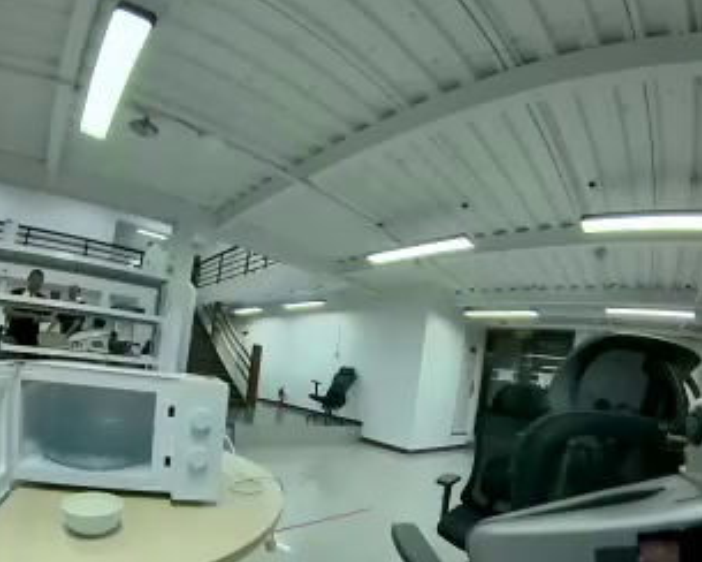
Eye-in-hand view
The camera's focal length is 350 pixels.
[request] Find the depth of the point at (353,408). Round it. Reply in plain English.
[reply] 5.5 m, roughly.
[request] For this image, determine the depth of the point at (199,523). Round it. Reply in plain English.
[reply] 0.5 m or so.
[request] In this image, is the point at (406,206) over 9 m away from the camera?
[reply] Nope
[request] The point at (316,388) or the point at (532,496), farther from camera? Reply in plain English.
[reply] The point at (316,388), I'd say.
